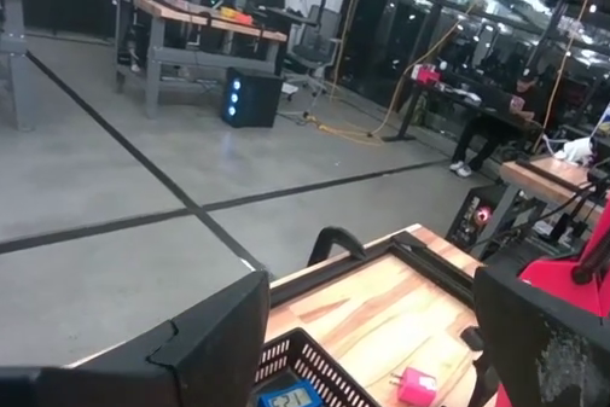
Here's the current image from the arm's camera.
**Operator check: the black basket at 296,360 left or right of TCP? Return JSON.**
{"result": "left"}

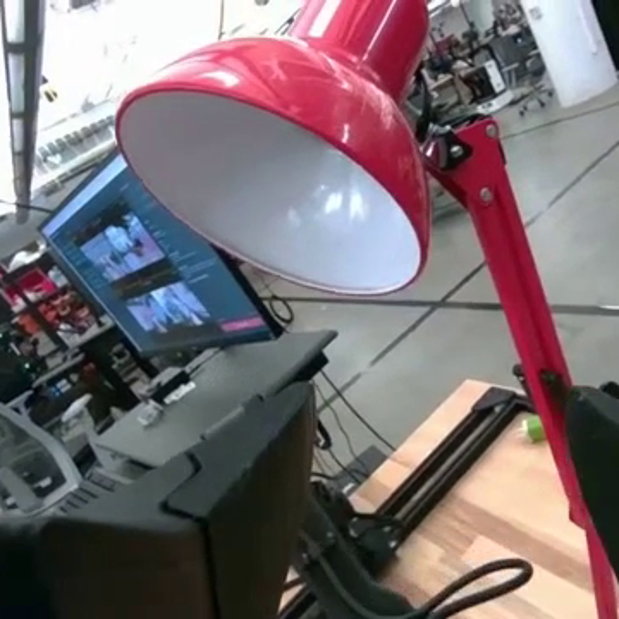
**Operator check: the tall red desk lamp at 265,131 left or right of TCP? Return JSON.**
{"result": "left"}

